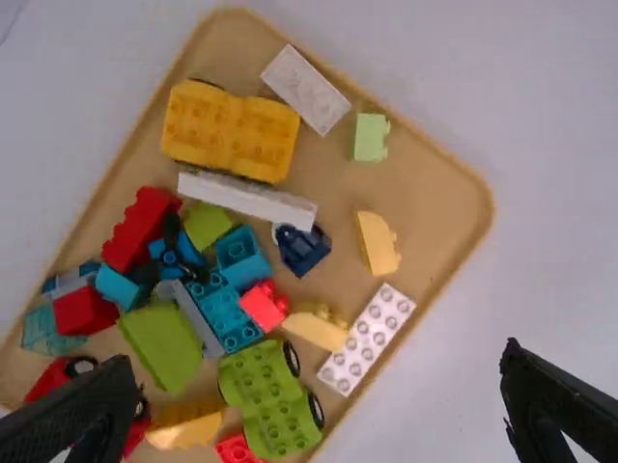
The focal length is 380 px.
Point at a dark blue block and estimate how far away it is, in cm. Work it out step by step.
Pixel: (301, 248)
Edge pixels: (283, 223), (318, 263)
Size in pixels = √((318 − 283)² + (263 − 223)²) = 53 px
Physical size ≈ 3.9 cm
Depth = focal length × physical size / size in pixels = 380 × 3.9 / 53 = 28.0 cm
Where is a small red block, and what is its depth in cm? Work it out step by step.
Pixel: (264, 304)
Edge pixels: (251, 288), (281, 322)
Size in pixels = √((281 − 251)² + (322 − 288)²) = 45 px
Physical size ≈ 3.4 cm
Depth = focal length × physical size / size in pixels = 380 × 3.4 / 45 = 28.7 cm
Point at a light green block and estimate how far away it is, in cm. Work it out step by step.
Pixel: (371, 137)
Edge pixels: (369, 161), (374, 113)
Size in pixels = √((374 − 369)² + (161 − 113)²) = 48 px
Physical size ≈ 3.4 cm
Depth = focal length × physical size / size in pixels = 380 × 3.4 / 48 = 26.9 cm
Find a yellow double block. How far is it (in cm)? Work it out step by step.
Pixel: (232, 130)
Edge pixels: (166, 114), (294, 148)
Size in pixels = √((294 − 166)² + (148 − 114)²) = 132 px
Physical size ≈ 9.7 cm
Depth = focal length × physical size / size in pixels = 380 × 9.7 / 132 = 27.9 cm
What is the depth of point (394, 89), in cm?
29.2
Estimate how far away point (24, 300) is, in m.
0.318
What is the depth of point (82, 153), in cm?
30.3
